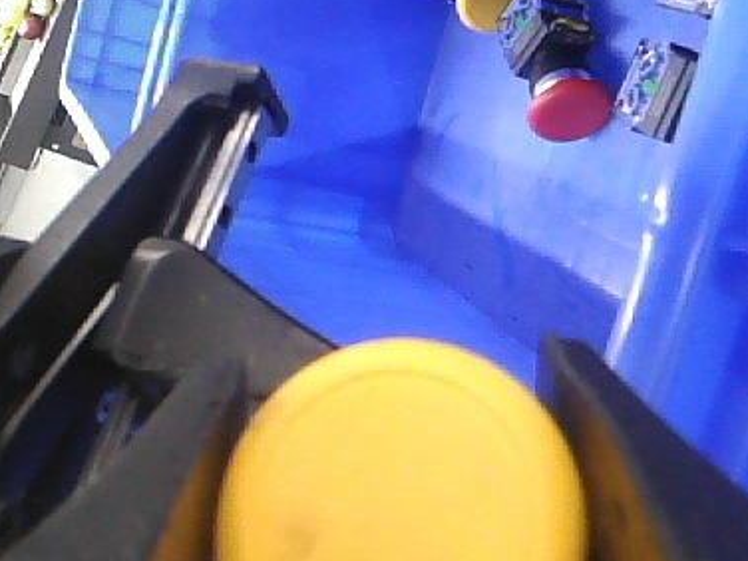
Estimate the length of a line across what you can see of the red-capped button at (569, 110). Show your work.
Actual size ≈ 2.8 cm
Edges: (569, 78), (569, 140)
Size in the image = 140 − 78 = 62 px
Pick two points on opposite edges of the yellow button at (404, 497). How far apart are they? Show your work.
Actual size ≈ 3.4 cm
Edges: (221, 497), (581, 497)
Size in the image = 581 − 221 = 360 px
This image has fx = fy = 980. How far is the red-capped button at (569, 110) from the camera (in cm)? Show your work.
Depth = focal length × actual size / size in the image = 980 × 2.8 / 62 = 44.3 cm
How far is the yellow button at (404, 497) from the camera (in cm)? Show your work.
Depth = focal length × actual size / size in the image = 980 × 3.4 / 360 = 9.3 cm
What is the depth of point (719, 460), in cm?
17.8
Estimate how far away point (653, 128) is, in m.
0.377
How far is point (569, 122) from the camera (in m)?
0.437
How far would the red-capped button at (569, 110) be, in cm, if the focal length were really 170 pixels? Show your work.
Depth = focal length × actual size / size in the image = 170 × 2.8 / 62 = 7.7 cm
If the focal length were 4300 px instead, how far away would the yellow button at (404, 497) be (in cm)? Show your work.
Depth = focal length × actual size / size in the image = 4300 × 3.4 / 360 = 40.6 cm
